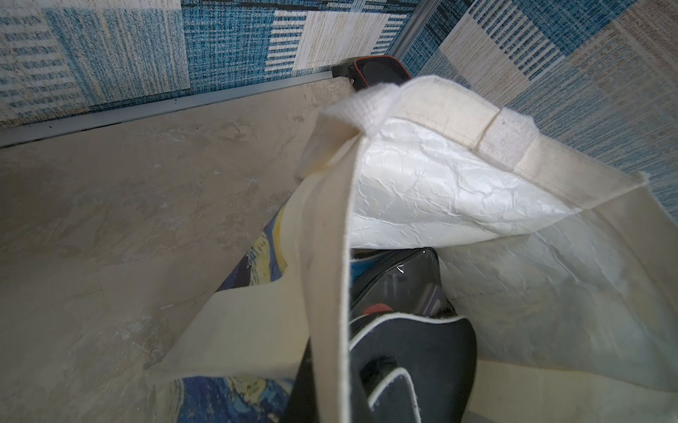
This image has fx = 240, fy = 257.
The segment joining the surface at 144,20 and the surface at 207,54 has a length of 9 centimeters.
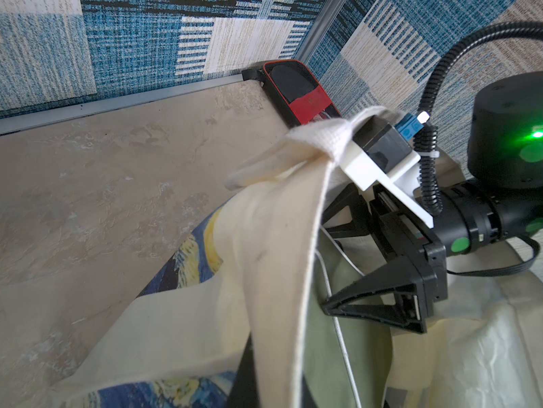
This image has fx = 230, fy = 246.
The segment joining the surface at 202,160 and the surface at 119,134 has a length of 12 centimeters.
